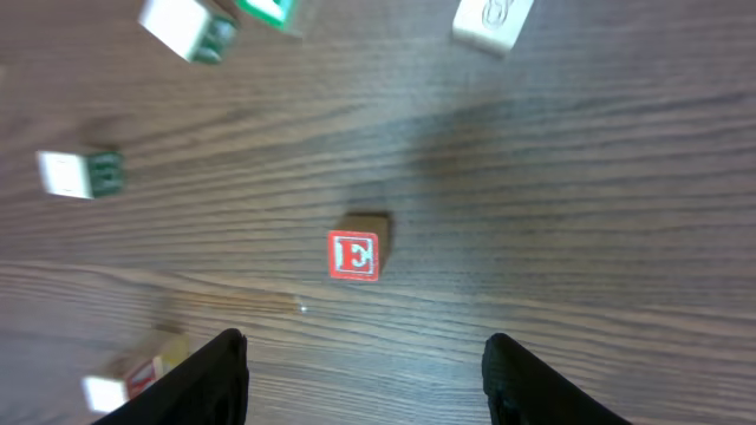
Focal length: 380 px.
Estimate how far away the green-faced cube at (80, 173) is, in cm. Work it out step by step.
Actual span ≈ 2.8 cm
Endpoints: (80, 197), (81, 155)
Apparent span = sqrt((81 - 80)^2 + (197 - 155)^2) = 42 px
Depth = focal length * actual span / apparent span = 380 * 2.8 / 42 = 25.3 cm
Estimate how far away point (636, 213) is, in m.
0.208
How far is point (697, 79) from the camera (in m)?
0.184
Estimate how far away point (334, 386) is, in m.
0.291
